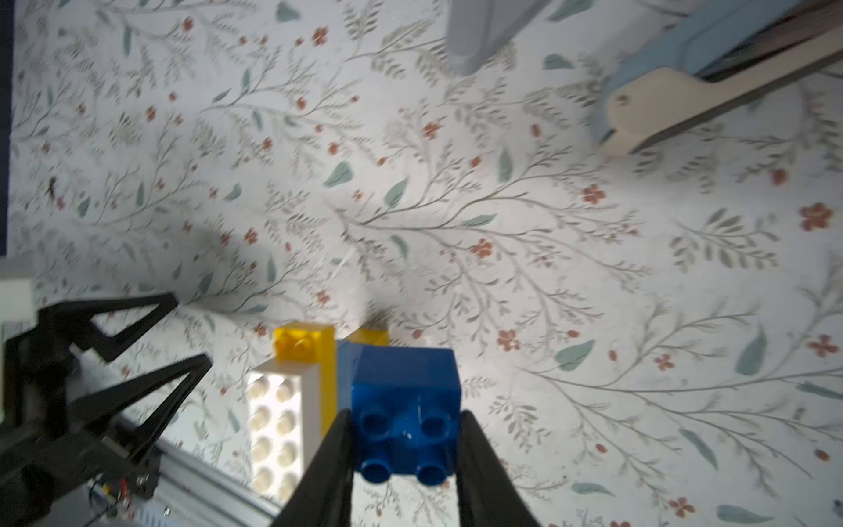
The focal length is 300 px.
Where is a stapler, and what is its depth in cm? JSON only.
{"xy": [744, 46], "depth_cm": 17.3}
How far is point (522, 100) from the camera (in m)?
0.237
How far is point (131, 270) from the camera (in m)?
0.379
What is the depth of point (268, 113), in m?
0.305
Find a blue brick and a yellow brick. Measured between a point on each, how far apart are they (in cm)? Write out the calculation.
Blue brick: pixel (405, 385), depth ≈ 8.6 cm
Yellow brick: pixel (305, 343), depth ≈ 17.3 cm
Gap in the image plane ≈ 6.0 cm
Depth gap = 17.3 - 8.6 = 8.7 cm
Straight-line distance = sqrt(gap in the image plane^2 + depth gap^2) = sqrt(6.0^2 + 8.7^2) = 10.6 cm
